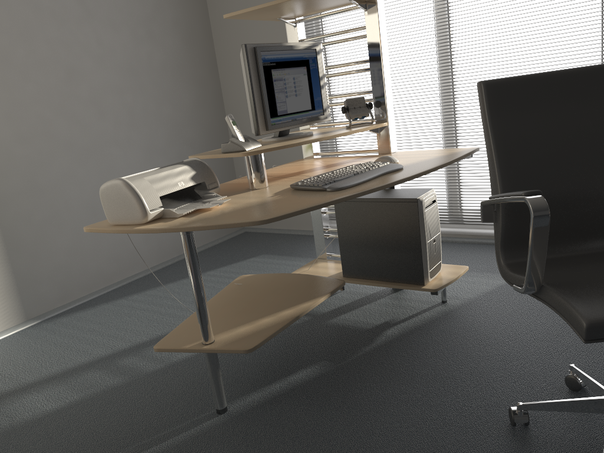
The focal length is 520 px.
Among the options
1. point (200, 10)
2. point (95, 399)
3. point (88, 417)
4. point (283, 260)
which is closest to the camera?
point (88, 417)

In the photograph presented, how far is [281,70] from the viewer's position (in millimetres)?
2293

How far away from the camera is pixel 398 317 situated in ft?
8.16

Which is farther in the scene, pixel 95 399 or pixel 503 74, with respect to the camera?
pixel 503 74

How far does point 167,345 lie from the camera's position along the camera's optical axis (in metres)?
1.88

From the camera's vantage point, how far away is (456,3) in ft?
10.6

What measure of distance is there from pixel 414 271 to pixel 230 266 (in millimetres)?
1533

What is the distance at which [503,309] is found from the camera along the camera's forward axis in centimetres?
241

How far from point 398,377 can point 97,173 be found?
7.77ft

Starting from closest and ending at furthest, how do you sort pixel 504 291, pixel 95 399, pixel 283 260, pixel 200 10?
pixel 95 399, pixel 504 291, pixel 283 260, pixel 200 10

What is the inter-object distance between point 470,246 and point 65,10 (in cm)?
289

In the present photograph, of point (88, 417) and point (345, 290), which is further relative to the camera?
point (345, 290)

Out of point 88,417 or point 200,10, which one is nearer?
point 88,417

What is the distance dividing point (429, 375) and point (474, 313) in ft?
1.87

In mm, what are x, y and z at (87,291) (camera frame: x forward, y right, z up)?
(3347, -1372, -417)

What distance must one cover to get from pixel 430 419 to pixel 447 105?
7.15 ft

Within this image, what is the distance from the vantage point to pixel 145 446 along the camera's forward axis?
1779 millimetres

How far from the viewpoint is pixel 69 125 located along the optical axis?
3.21m

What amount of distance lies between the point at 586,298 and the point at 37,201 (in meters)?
2.91

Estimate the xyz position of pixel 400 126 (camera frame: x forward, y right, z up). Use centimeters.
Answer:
(366, 69, 70)

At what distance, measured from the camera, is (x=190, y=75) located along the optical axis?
13.1 feet

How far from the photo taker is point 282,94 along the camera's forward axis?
231cm

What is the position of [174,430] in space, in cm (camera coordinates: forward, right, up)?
(185, -45, -72)
